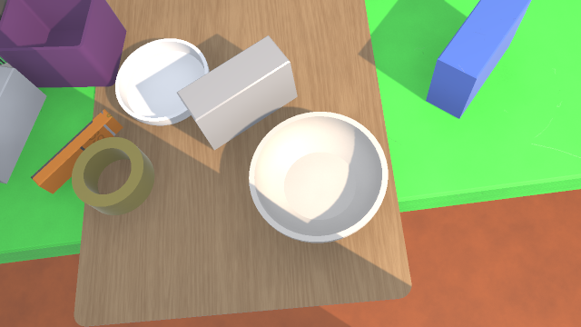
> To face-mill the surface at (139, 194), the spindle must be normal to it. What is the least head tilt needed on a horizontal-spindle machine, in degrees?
roughly 0 deg
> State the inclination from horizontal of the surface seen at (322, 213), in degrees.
roughly 0 deg
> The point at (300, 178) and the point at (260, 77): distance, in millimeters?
roughly 69 millimetres
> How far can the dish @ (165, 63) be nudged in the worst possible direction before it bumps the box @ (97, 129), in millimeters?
roughly 9 millimetres
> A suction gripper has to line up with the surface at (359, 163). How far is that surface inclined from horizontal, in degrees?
roughly 36 deg
